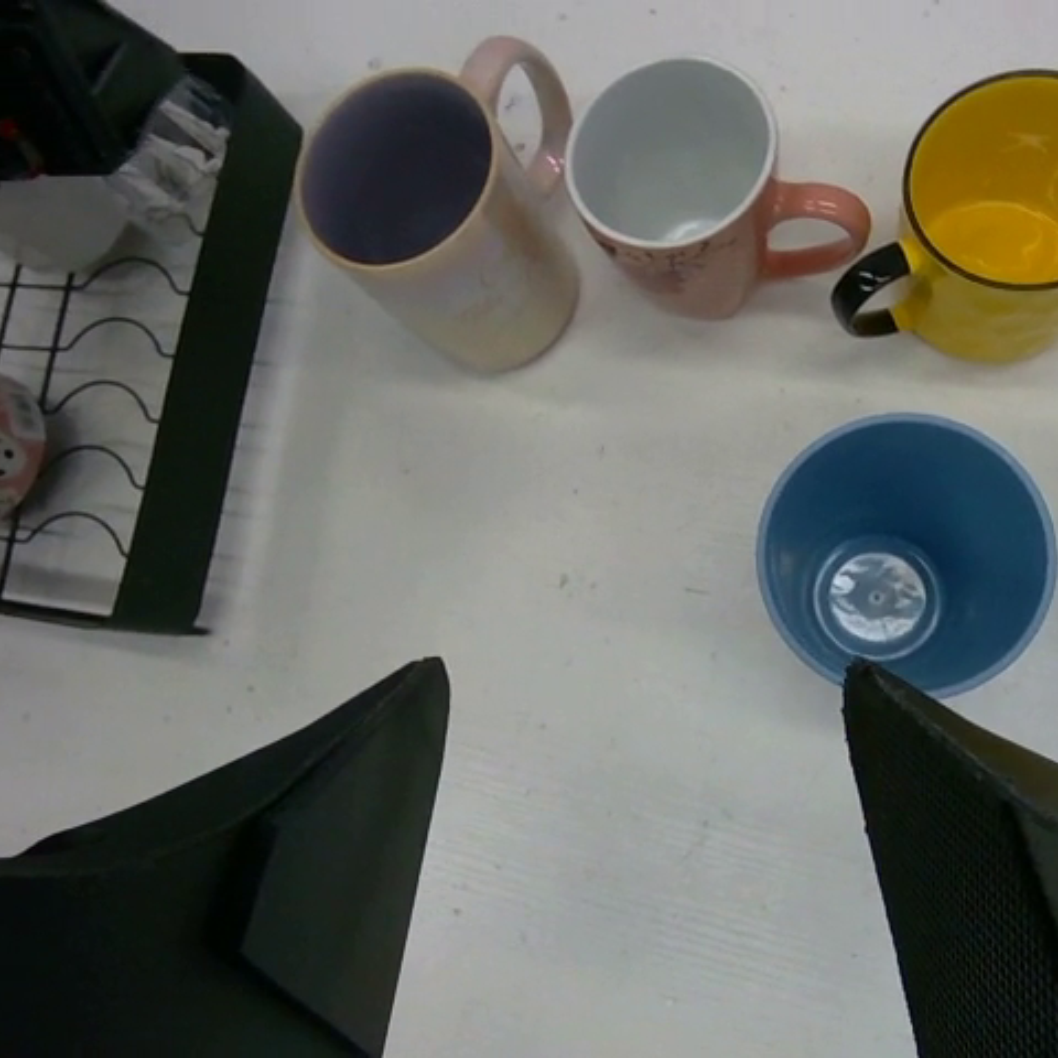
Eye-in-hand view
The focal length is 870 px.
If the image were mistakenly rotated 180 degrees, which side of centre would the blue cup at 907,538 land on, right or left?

left

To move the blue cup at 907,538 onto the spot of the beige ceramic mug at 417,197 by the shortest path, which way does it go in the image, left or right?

left

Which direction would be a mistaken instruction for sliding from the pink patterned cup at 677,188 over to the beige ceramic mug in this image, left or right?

right

